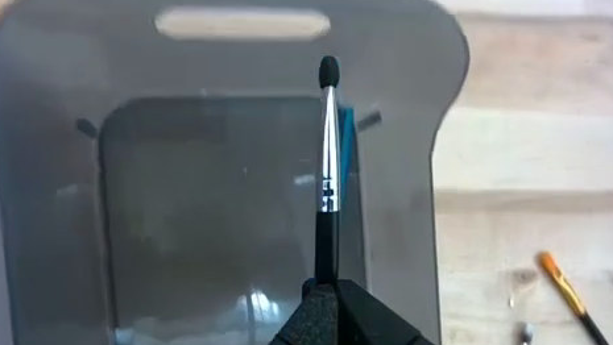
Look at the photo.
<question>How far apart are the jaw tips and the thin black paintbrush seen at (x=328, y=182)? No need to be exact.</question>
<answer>3cm</answer>
